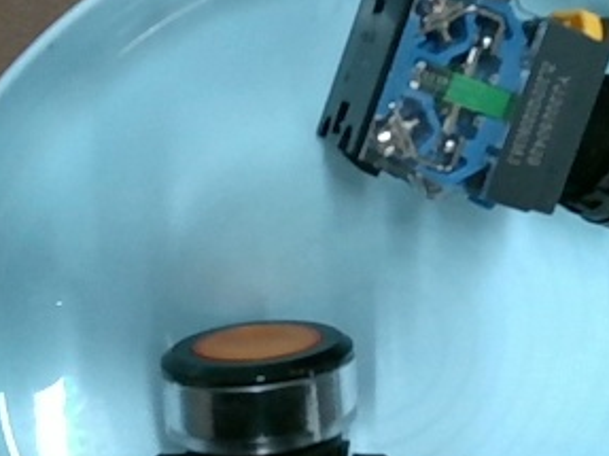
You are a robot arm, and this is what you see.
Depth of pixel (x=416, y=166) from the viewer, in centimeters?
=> Its depth is about 13.9 cm.
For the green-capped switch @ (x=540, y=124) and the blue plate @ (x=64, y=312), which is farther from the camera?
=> It's the blue plate.
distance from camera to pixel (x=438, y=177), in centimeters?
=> The depth is 14.0 cm.
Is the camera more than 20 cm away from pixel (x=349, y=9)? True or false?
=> false
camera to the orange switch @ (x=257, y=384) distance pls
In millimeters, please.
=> 138 mm, roughly.
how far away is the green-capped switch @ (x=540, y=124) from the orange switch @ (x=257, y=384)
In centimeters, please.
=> Around 6.5 cm, point to point.
